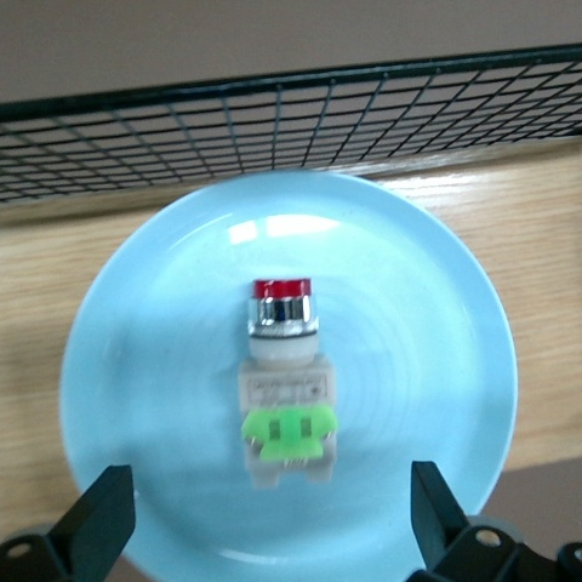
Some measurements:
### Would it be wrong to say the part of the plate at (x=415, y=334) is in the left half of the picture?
yes

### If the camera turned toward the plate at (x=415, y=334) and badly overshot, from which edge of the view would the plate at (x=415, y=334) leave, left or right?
left

